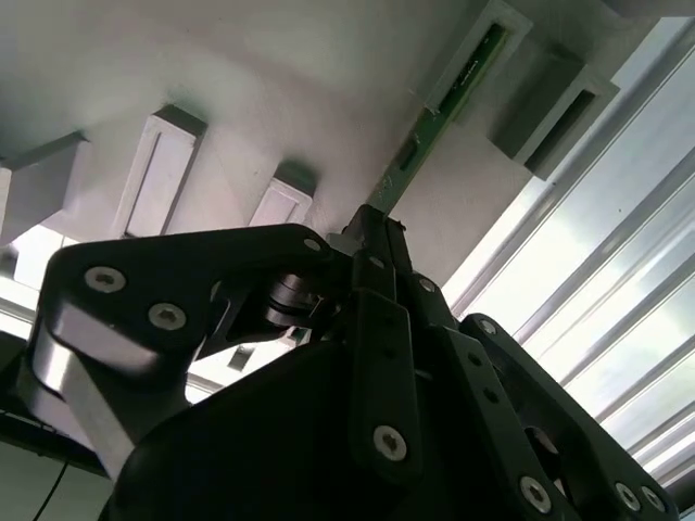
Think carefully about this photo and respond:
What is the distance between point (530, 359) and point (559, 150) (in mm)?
71

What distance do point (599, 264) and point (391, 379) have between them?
0.165 m

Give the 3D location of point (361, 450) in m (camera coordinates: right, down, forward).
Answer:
(0.002, 0.027, 0.060)

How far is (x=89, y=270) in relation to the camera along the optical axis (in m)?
0.073

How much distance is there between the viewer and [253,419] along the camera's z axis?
0.066 m

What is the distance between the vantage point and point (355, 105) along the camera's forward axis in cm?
15.8

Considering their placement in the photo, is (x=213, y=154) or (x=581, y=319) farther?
(x=581, y=319)

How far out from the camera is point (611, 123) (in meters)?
0.168

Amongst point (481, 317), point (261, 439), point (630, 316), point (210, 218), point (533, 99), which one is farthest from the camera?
point (630, 316)

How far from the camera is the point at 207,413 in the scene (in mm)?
64

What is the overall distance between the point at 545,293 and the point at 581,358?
51mm

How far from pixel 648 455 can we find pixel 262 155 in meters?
0.292

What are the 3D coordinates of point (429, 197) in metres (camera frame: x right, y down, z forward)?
(0.034, -0.025, 0.176)

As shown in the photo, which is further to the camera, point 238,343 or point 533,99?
point 533,99

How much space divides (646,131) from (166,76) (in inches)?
7.28

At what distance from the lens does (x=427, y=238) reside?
0.185 meters

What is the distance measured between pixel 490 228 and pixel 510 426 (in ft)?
0.386

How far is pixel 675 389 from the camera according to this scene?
23.7 centimetres

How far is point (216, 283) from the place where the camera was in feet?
0.286

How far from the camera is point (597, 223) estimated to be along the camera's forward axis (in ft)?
0.618

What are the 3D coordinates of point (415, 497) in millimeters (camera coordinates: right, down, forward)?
(11, 36, 65)

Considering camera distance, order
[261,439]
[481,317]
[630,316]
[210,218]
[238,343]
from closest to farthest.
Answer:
[261,439] → [238,343] → [481,317] → [210,218] → [630,316]

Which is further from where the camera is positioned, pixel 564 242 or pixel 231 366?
pixel 231 366
